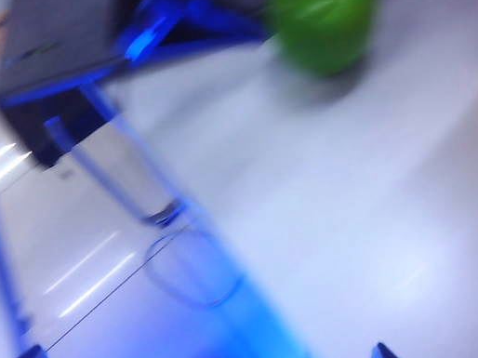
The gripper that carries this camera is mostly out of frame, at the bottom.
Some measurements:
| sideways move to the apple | Right by 5.5 cm |
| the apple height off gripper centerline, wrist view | Up by 2.9 cm |
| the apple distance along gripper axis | 24.3 cm |
